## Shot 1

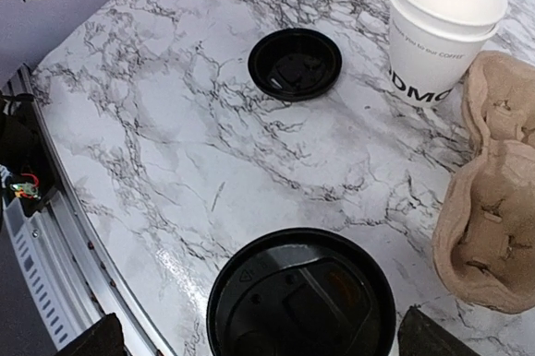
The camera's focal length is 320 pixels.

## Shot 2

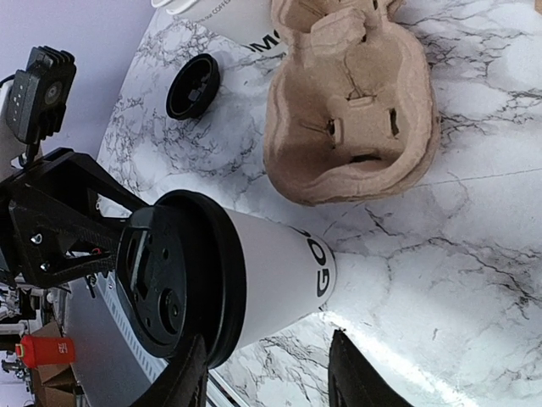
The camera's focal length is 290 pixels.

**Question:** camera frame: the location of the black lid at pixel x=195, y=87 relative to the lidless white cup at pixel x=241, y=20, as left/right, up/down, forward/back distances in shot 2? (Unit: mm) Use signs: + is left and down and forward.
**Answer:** (70, 3, 139)

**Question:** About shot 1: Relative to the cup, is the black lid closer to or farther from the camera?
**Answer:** closer

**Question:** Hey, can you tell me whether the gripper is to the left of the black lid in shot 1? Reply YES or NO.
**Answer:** YES

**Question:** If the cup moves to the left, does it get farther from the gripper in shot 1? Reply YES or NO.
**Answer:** NO

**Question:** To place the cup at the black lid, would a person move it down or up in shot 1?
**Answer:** down

